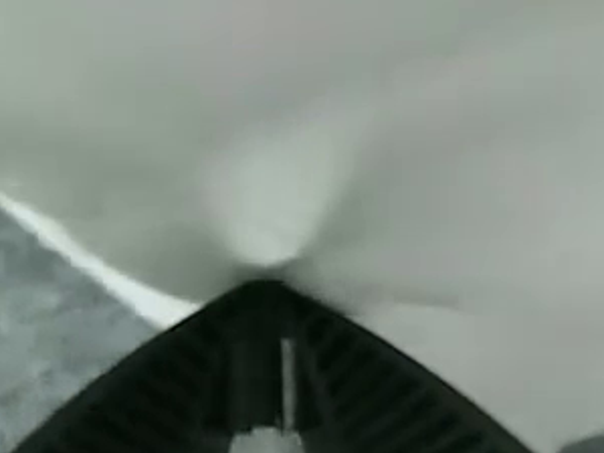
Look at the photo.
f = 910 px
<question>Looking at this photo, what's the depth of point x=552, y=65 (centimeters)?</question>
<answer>About 11.7 centimeters</answer>
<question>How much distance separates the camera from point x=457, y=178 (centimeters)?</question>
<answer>About 12.7 centimeters</answer>
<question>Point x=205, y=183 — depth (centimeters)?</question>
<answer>About 12.4 centimeters</answer>
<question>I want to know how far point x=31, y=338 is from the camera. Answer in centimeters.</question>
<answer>About 14.9 centimeters</answer>
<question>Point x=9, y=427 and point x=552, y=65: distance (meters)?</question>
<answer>About 0.111 meters</answer>
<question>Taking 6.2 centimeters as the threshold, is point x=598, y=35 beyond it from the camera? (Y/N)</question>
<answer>Y</answer>
